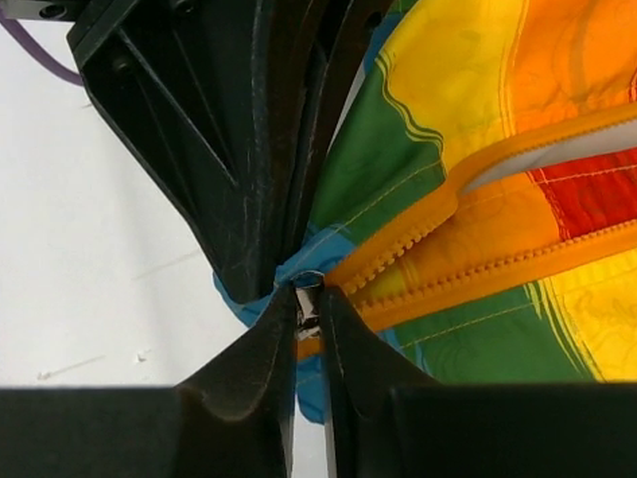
depth at the spot at (404, 294): 6.4 inches
the spot at (37, 138) depth estimate: 14.5 inches
the spot at (235, 49) distance from viewpoint: 4.6 inches
the spot at (604, 163) compared to the spot at (531, 410), nearer: the spot at (531, 410)
distance from the spot at (531, 410) to the spot at (604, 163): 7.6 inches
line length the spot at (404, 294) to the spot at (235, 49): 3.4 inches
